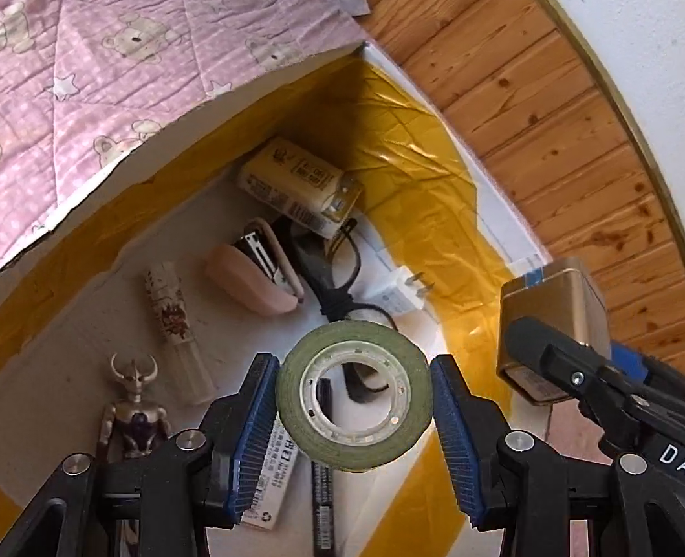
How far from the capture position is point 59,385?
159 mm

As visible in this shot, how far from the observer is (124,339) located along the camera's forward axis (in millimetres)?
189

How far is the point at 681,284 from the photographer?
498 millimetres

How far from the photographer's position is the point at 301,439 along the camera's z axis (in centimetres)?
11.1

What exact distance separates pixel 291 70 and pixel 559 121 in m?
0.446

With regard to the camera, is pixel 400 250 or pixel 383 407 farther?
pixel 400 250

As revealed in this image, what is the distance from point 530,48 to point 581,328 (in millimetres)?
441

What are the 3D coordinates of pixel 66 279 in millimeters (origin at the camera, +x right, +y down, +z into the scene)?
(-115, 2, 137)

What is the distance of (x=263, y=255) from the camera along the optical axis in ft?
0.793

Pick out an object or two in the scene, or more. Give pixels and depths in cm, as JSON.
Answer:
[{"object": "box", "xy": [33, 246], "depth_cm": 7.9}, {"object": "tape roll", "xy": [355, 396], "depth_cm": 26.7}]

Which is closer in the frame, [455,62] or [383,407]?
[383,407]

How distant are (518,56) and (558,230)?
0.912 ft

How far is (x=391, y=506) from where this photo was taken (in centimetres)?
22.7

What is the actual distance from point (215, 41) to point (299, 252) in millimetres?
214

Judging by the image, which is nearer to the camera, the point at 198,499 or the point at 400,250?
the point at 198,499

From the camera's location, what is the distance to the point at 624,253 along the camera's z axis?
52.6 centimetres

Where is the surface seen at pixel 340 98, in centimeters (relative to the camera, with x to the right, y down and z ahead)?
(-0.2, -12.1, 25.1)

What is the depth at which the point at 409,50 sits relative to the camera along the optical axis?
488mm
